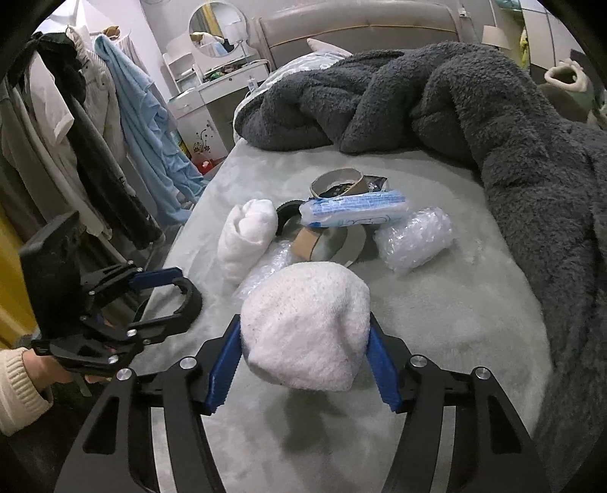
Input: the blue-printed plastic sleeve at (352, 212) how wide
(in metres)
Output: About 0.020m
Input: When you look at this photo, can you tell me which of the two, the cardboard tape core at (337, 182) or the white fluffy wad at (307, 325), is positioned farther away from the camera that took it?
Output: The cardboard tape core
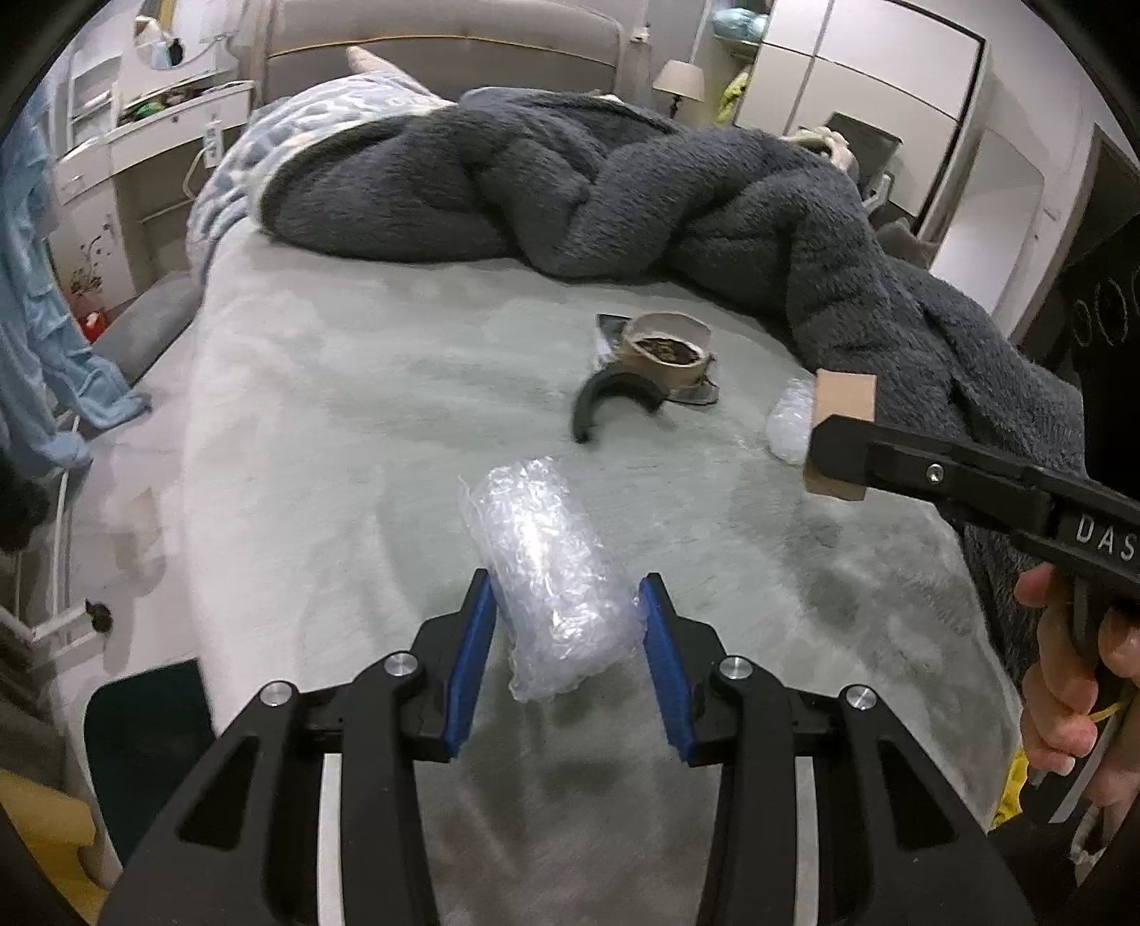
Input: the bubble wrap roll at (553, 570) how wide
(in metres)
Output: About 0.030m
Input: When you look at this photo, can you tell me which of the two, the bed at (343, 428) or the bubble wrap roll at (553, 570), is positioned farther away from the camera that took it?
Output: The bed
